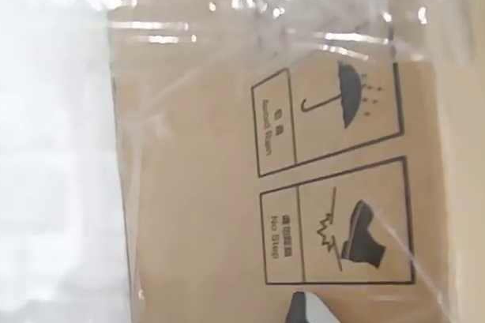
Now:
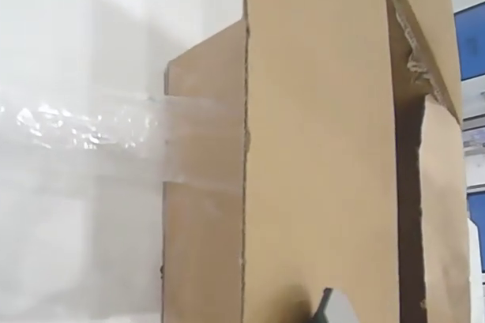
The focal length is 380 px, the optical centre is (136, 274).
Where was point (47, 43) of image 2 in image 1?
out of view
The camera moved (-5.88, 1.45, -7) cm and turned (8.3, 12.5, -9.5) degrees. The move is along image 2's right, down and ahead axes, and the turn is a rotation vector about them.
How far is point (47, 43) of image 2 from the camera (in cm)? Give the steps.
Same point in image 1: out of view, so can't triangulate
Depth ~ 23.8 cm
